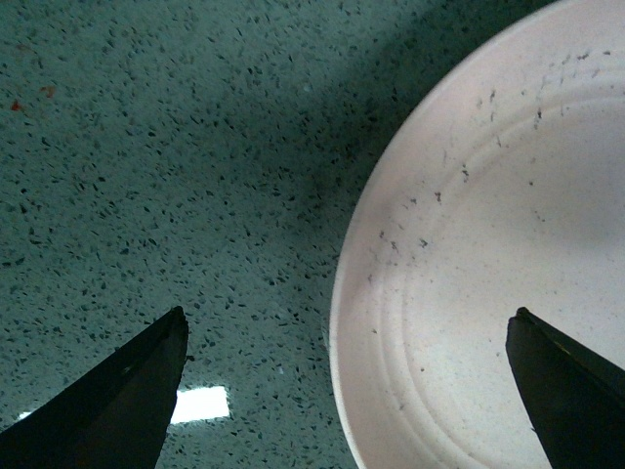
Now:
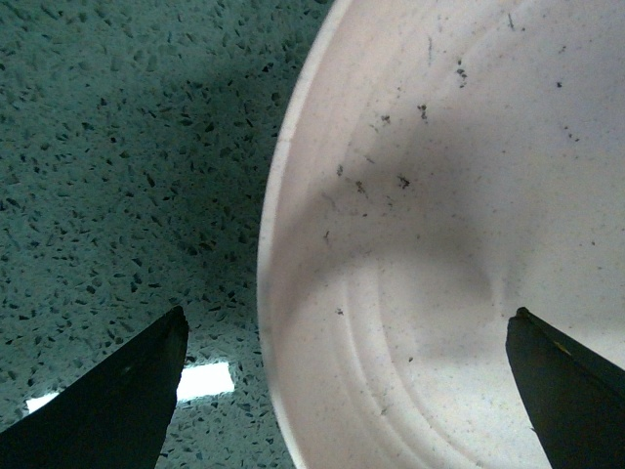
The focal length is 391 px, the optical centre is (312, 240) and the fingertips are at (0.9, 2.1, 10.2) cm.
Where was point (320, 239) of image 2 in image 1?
[365, 279]
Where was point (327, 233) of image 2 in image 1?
[370, 275]
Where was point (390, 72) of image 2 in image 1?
[417, 171]
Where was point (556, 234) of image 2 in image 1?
[528, 285]
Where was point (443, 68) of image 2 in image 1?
[453, 169]
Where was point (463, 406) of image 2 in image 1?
[459, 408]
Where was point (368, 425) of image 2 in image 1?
[390, 417]
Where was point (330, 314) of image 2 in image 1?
[368, 332]
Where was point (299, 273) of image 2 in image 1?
[350, 301]
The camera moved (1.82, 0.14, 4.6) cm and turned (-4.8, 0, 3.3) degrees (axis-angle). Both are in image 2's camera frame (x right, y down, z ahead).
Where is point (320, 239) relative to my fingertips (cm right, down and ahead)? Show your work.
Same point in image 1: (365, 279)
Lens distortion: small
With the camera's turn undone = (365, 279) rotated by (4.8, 0, -3.3) degrees = (366, 243)
Disparity in x = 366 - 320 = 46 px
Pixels from centre = 366 - 312 = 54 px
Depth = (focal length * move right - pixels from centre * move ahead) / disparity = (391 * 1.82 - 54 * 4.6) / 46 = (711.62 - 248.4) / 46 = 463.22 / 46 = 10.1 cm
Right of the camera = (x - centre x) * depth / focal length = (320 - 312) * 10.1 / 391 = 0.2 cm
Down from the camera = (y - centre y) * depth / focal length = (239 - 240) * 10.1 / 391 = 0.0 cm
From the fingertips = (right, down, depth) - fingertips = (0.2, 0.0, 10.1) - (0.9, 2.1, 10.2) = (-0.7, -2.1, -0.1) cm
Between the fingers? no
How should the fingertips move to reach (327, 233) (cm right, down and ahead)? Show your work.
Same point in image 1: (370, 275)
Lens distortion: small
With the camera's turn undone = (370, 275) rotated by (4.8, 0, -3.3) degrees = (371, 239)
Disparity in x = 371 - 327 = 44 px
Pixels from centre = 371 - 312 = 59 px
Depth = (focal length * move right - pixels from centre * move ahead) / disparity = (391 * 1.82 - 59 * 4.6) / 44 = (711.62 - 271.4) / 44 = 440.22 / 44 = 10.0 cm
Right of the camera = (x - centre x) * depth / focal length = (327 - 312) * 10.0 / 391 = 0.4 cm
Down from the camera = (y - centre y) * depth / focal length = (233 - 240) * 10.0 / 391 = -0.2 cm
From the fingertips = (right, down, depth) - fingertips = (0.4, -0.2, 10.0) - (0.9, 2.1, 10.2) = (-0.5, -2.3, -0.2) cm
Between the fingers? no
